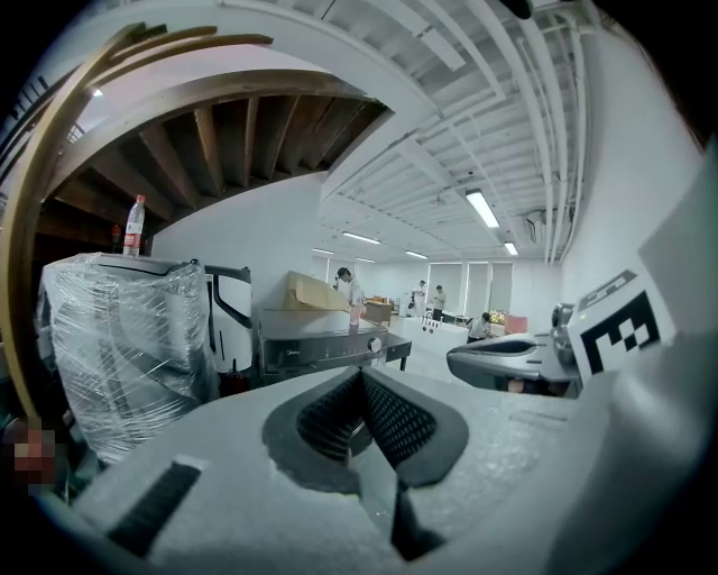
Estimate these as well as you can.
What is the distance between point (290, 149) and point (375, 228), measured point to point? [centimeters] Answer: 320.8cm
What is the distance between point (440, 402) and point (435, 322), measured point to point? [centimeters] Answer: 415.1cm
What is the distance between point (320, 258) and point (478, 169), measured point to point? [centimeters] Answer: 494.0cm
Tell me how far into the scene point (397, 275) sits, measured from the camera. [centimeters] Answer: 605.5cm
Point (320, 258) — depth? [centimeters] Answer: 563.7cm
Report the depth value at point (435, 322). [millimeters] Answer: 3715mm
